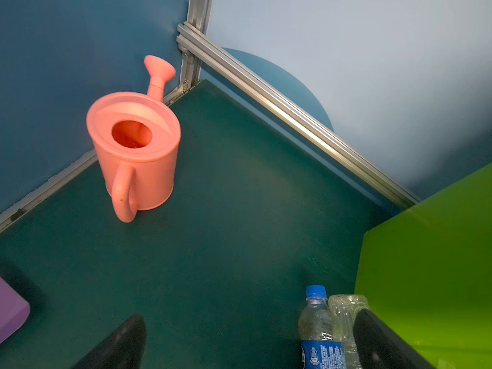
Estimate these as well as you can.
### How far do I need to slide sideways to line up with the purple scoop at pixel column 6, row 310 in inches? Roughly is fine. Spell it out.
left by nine inches

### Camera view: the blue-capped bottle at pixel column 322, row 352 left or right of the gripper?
right

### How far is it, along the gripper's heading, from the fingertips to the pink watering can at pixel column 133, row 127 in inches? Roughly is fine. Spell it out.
seven inches

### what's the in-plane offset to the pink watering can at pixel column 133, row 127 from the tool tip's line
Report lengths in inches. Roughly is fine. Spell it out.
left by five inches, up by two inches

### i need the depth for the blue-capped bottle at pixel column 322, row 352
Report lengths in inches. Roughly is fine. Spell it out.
eleven inches

